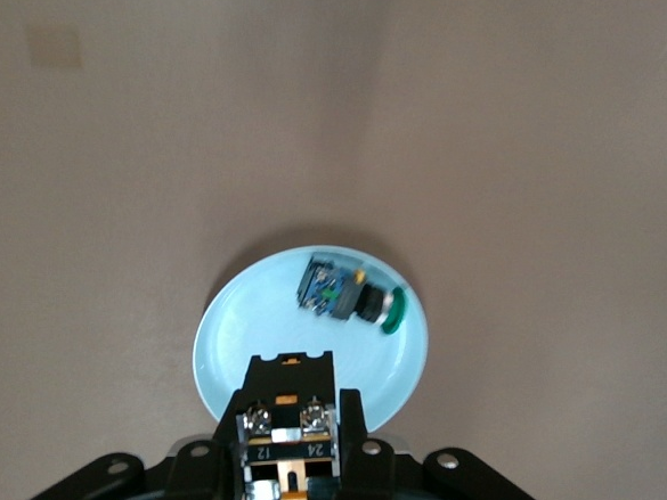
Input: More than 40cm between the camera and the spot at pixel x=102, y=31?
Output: No.
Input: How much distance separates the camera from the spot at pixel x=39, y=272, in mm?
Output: 307mm.
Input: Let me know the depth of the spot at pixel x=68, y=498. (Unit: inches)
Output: 3.8in.
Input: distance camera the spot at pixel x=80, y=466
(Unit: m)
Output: 0.362m.
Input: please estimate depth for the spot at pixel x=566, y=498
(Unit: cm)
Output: 47.6cm.
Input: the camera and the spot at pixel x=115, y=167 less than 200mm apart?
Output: No.
